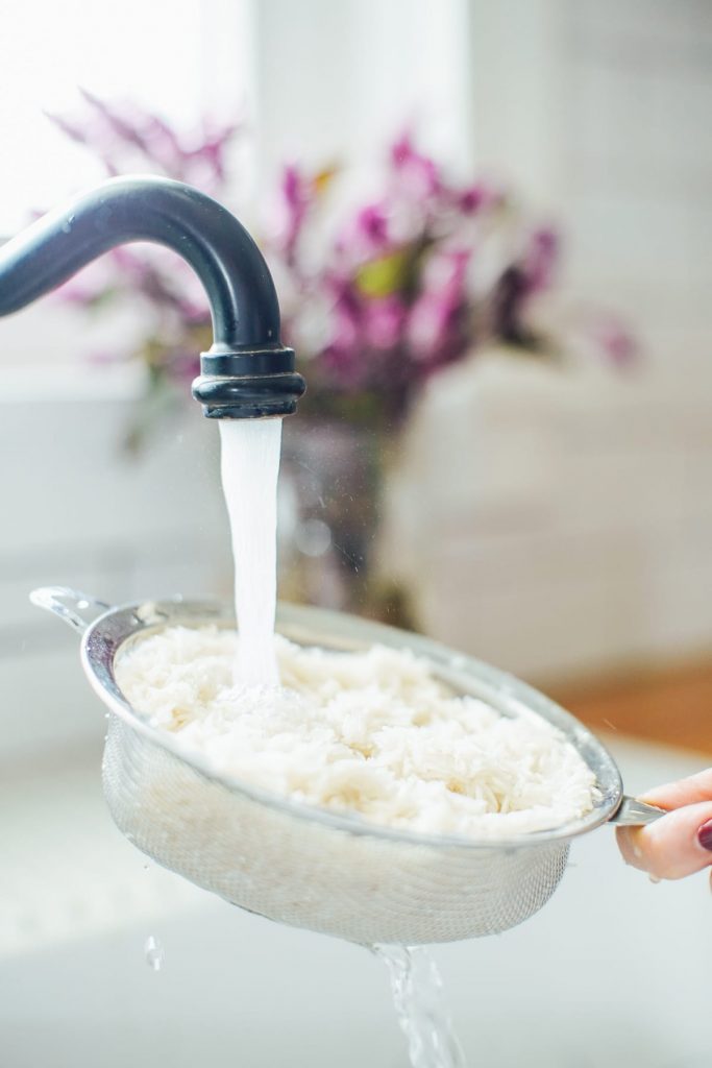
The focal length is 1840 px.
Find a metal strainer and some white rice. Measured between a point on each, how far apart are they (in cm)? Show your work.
Metal strainer: at (318, 840), depth ≈ 54.8 cm
White rice: at (360, 736), depth ≈ 60.1 cm
Offset across the image ≈ 2.8 cm
Depth offset = 60.1 − 54.8 = 5.3 cm
Total distance = √(offset across the image² + depth offset²) = √(2.8² + 5.3²) = 6.0 cm
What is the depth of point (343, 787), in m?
0.557
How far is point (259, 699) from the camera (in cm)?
59.9
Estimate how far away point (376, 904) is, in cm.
57.5
